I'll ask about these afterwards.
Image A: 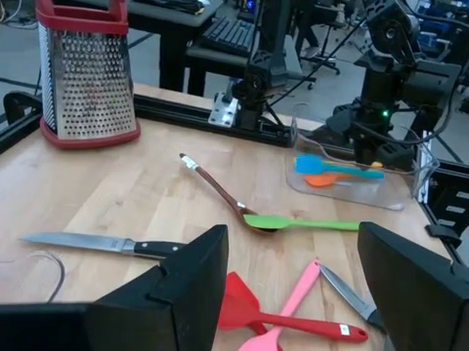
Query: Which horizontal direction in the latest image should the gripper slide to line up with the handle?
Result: right
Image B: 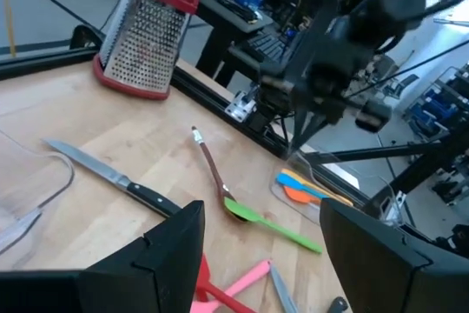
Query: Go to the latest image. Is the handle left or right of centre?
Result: left
